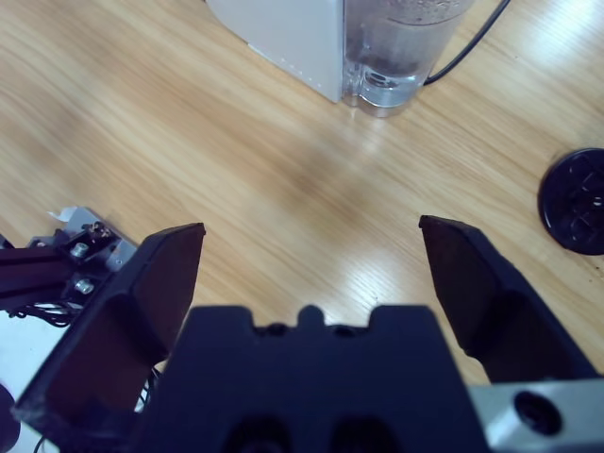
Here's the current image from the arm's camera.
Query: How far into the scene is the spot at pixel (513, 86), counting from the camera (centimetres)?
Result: About 29.5 centimetres.
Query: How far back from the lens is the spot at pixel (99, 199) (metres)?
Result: About 0.344 metres.
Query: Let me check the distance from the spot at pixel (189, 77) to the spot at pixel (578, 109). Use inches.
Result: About 17.2 inches.
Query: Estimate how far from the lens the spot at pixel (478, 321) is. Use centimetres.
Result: About 8.5 centimetres.
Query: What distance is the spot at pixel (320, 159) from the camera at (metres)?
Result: About 0.318 metres.
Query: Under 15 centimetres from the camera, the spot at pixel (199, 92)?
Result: No.
